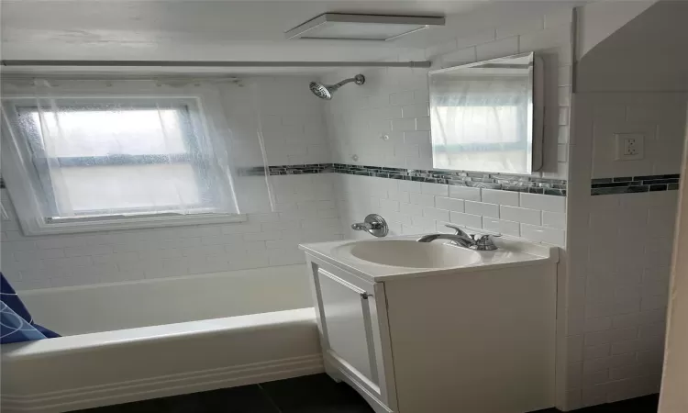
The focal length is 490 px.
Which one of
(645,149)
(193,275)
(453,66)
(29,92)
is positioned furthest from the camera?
(193,275)

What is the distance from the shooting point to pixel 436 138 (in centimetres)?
235

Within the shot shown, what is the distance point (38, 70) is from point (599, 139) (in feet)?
9.32

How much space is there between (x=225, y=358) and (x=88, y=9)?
1576 millimetres

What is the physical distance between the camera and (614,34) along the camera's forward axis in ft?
5.27

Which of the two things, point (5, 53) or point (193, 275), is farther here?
point (193, 275)

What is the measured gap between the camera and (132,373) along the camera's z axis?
2.26 meters

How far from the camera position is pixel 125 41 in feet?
6.47

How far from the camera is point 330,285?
6.94 feet

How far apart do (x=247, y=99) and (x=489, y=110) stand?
5.93ft

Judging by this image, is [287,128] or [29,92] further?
[287,128]

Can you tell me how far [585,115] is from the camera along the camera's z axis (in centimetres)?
174

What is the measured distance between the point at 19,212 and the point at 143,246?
0.76 meters

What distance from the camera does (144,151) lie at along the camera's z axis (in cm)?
314

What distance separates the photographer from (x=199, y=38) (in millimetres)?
1978

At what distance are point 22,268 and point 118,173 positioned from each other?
2.91 ft

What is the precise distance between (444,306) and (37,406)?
73.2 inches

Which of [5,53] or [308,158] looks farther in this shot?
[308,158]

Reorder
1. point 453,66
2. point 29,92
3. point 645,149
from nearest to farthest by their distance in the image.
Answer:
1. point 645,149
2. point 453,66
3. point 29,92

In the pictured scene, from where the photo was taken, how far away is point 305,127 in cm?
349

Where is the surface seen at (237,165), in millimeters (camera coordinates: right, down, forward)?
(-723, -276, 3320)

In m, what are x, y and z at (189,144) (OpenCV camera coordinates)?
(-1.01, -0.40, 3.21)

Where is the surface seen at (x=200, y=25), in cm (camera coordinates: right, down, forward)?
(-51, -65, 175)
